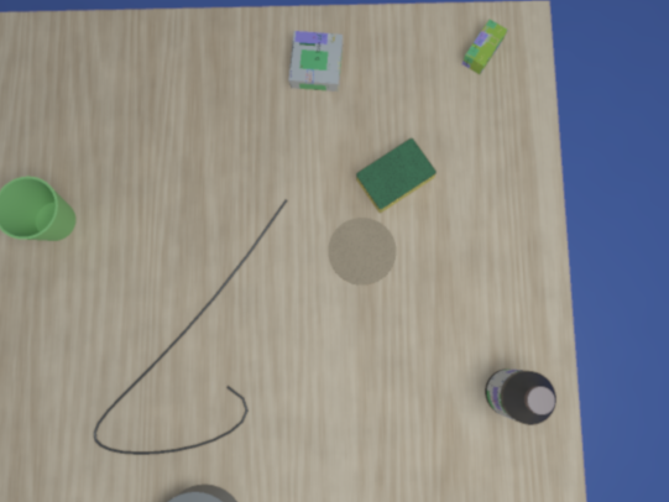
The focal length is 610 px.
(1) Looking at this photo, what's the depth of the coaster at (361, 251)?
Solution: approx. 33.5 in
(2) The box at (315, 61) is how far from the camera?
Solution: approx. 34.5 in
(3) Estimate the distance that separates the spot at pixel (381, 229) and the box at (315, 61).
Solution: approx. 10.2 in
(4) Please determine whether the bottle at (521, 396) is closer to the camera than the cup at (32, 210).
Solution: yep
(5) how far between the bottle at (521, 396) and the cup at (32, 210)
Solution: approx. 27.5 in
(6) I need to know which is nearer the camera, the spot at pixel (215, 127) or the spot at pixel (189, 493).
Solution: the spot at pixel (189, 493)
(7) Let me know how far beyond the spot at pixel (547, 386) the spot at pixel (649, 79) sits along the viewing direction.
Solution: approx. 38.3 in
